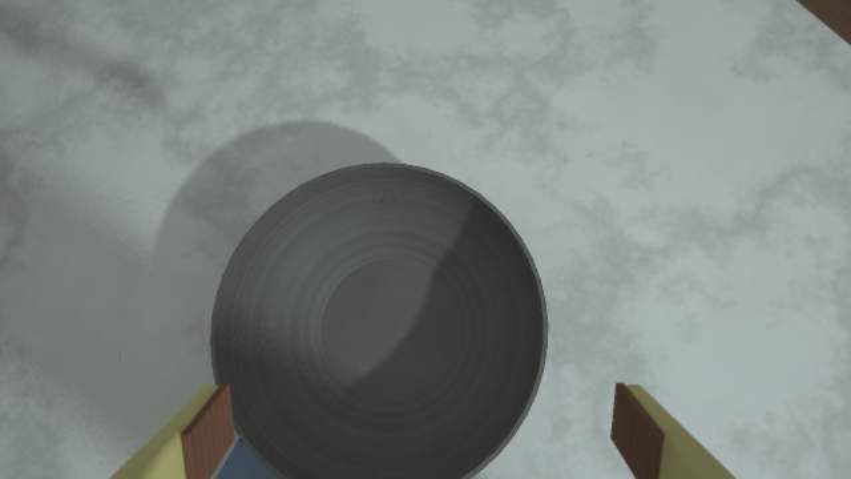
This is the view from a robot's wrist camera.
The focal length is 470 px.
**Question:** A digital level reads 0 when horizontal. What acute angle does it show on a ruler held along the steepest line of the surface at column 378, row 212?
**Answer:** 43 deg

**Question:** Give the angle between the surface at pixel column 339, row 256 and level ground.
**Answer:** 30 deg

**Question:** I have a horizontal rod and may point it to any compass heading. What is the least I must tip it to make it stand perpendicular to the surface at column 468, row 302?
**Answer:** 61 deg

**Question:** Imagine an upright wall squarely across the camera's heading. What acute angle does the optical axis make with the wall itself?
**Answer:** 15 deg

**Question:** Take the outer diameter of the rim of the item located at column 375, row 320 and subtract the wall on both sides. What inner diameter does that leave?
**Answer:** 203mm

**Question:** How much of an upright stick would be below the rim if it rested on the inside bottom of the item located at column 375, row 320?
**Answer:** 63mm

